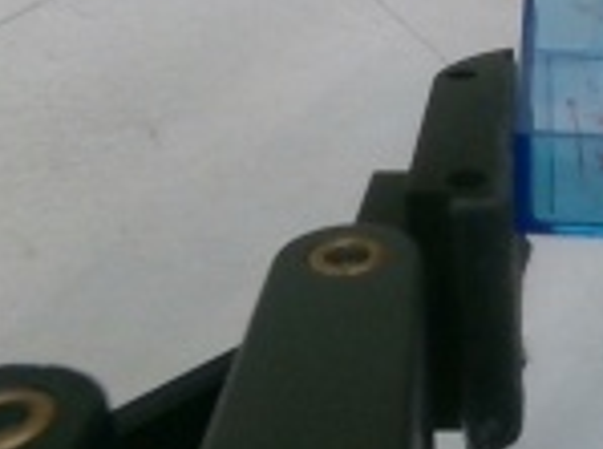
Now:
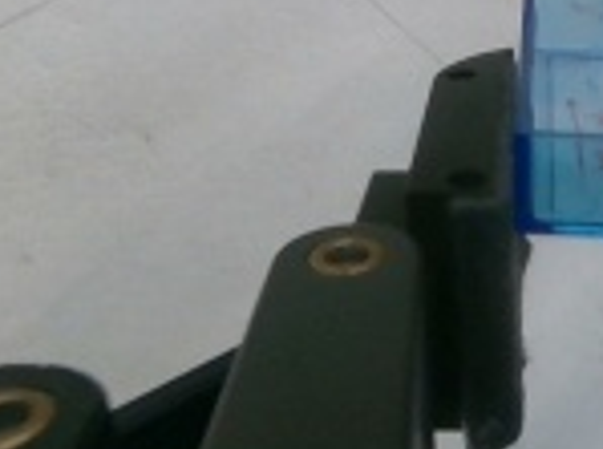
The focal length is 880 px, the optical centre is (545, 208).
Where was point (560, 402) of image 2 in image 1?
[561, 400]
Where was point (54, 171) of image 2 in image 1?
[58, 166]
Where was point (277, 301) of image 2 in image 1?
on the gripper
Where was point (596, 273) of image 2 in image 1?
[599, 272]
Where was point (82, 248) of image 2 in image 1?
[86, 243]
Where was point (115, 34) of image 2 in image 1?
[120, 29]
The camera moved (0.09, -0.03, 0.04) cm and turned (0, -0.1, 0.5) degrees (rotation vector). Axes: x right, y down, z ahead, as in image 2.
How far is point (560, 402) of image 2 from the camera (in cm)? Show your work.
Same point in image 1: (561, 400)
Lens distortion: small
Corrected for the turn = (561, 400) rotated by (0, 0.1, -0.5) degrees = (564, 400)
Shift in x = 564 - 560 = 4 px, too small to triangulate
Depth ≈ 17.3 cm
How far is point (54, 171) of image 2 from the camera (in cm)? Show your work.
Same point in image 1: (58, 166)
Lens distortion: small
Corrected for the turn = (58, 166) rotated by (0, 0.1, -0.5) degrees = (60, 170)
Shift in x = 60 - 54 = 6 px, too small to triangulate
Depth ≈ 17.5 cm
